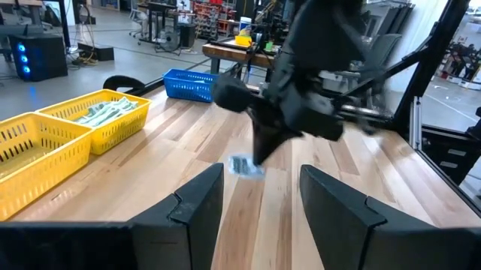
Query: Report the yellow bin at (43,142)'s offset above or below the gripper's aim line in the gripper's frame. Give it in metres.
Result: Down 0.080 metres
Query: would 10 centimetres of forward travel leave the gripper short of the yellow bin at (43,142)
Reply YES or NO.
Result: YES
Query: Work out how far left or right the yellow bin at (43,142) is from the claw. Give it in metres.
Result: Left 0.319 metres
